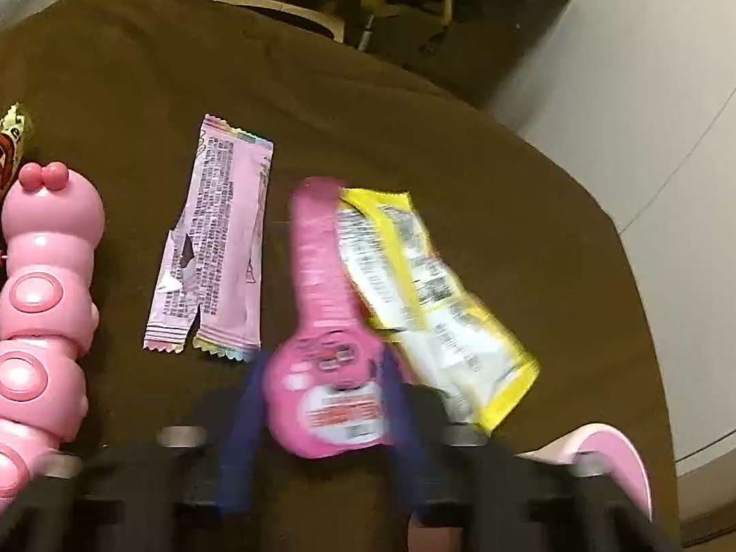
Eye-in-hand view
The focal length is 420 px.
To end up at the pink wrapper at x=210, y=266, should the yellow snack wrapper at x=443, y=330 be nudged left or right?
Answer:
left
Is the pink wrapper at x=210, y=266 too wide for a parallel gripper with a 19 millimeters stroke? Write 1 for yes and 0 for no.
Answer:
1
